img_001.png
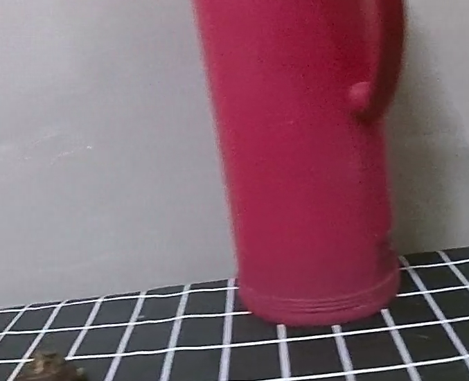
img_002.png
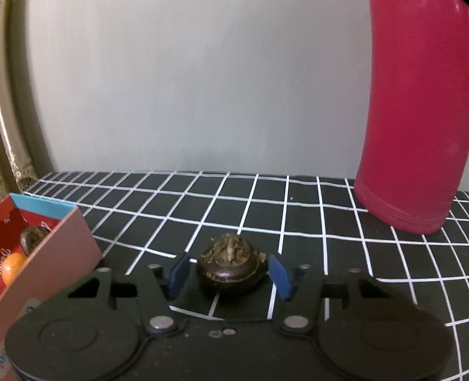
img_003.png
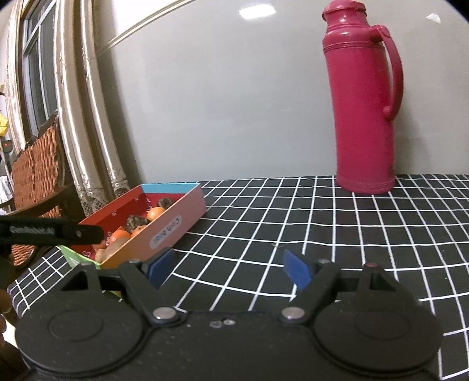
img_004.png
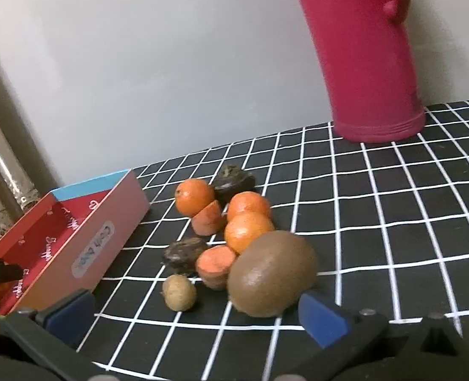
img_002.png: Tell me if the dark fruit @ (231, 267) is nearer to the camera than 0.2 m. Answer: Yes.
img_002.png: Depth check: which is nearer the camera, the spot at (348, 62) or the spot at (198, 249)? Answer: The spot at (198, 249), it seems.
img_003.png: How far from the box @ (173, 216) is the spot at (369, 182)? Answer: roughly 0.34 m
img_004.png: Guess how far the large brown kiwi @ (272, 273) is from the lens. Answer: Estimated at 0.18 m.
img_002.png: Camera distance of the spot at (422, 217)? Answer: Depth: 0.17 m.
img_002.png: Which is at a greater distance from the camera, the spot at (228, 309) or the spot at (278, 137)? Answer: The spot at (278, 137) sits farther back.
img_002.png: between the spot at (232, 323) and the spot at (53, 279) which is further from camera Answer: The spot at (53, 279) is farther.
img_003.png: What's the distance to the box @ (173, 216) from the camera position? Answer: The depth is 0.32 m.
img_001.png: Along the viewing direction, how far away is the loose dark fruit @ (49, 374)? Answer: Roughly 0.28 m from the viewpoint.
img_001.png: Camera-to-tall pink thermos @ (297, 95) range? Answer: The camera is 0.32 m from the tall pink thermos @ (297, 95).
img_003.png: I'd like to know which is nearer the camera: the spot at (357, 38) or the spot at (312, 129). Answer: It's the spot at (357, 38).
